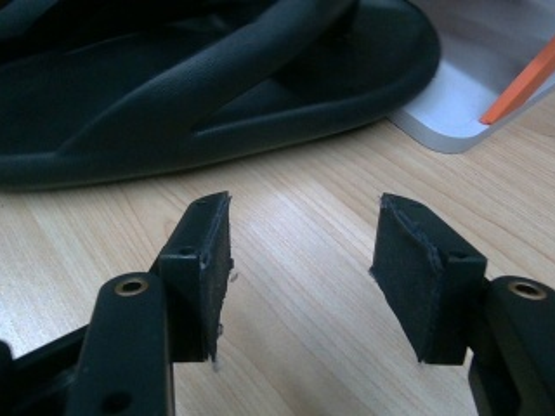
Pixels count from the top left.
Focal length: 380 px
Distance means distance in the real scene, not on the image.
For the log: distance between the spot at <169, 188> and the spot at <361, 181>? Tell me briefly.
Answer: Estimated: 101 mm.
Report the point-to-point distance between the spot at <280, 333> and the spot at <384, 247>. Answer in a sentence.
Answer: My estimate is 68 mm.
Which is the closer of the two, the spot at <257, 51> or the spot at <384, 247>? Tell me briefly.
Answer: The spot at <384, 247>, I think.
